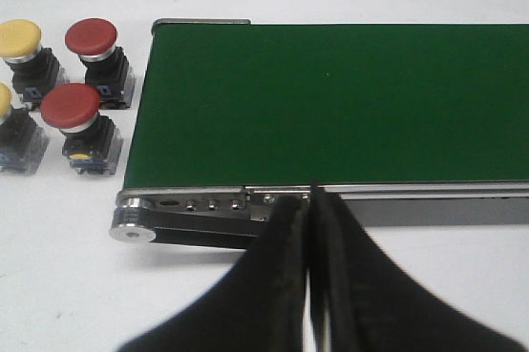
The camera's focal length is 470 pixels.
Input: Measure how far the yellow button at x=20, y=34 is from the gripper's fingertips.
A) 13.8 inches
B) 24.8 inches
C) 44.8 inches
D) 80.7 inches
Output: A)
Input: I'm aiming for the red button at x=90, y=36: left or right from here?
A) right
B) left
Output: B)
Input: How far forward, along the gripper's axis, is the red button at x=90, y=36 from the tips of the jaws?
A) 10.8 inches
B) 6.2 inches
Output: A)
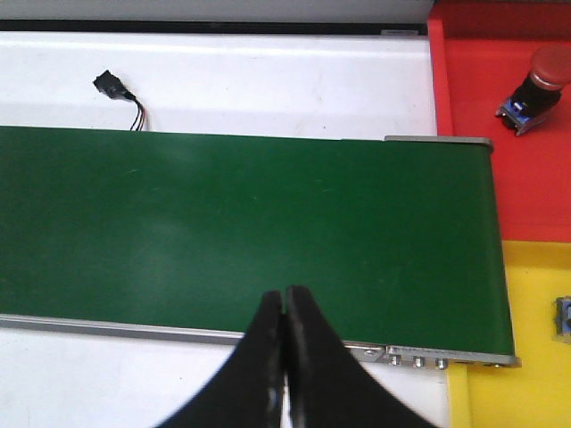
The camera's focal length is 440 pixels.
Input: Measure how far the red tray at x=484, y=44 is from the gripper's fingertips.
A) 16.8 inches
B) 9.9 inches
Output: A)
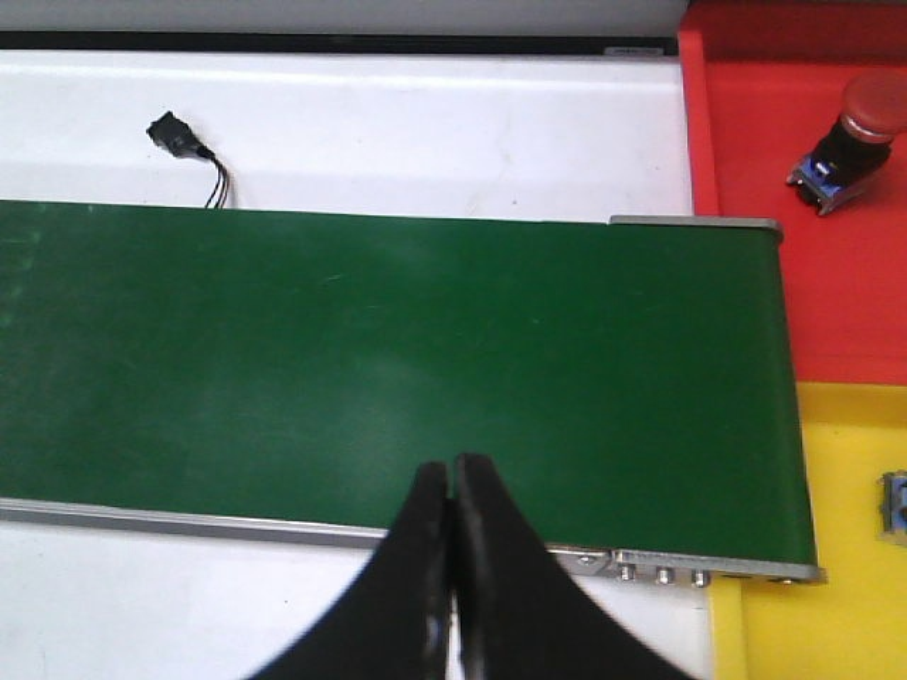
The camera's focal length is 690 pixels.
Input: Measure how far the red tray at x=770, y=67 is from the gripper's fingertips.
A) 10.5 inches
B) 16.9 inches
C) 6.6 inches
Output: B)
